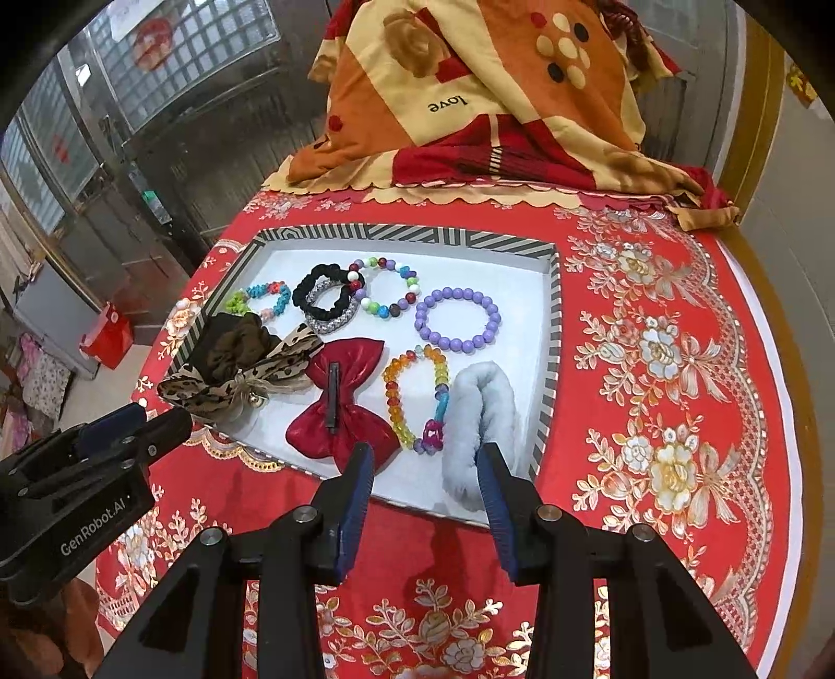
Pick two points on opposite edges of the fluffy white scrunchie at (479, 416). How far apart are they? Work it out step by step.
Real size ≈ 3.9 cm
Edge pixels: (444, 435), (514, 436)
Size in the image = √((514 − 444)² + (436 − 435)²) = 70 px
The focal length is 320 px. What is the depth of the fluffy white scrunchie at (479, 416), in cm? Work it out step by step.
Depth = focal length × real size ÷ size in the image = 320 × 3.9 ÷ 70 = 17.8 cm
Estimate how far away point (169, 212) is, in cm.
80.7
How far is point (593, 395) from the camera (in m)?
0.219
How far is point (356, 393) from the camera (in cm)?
24.3
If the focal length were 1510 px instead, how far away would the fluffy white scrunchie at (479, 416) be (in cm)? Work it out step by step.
Depth = focal length × real size ÷ size in the image = 1510 × 3.9 ÷ 70 = 84.1 cm
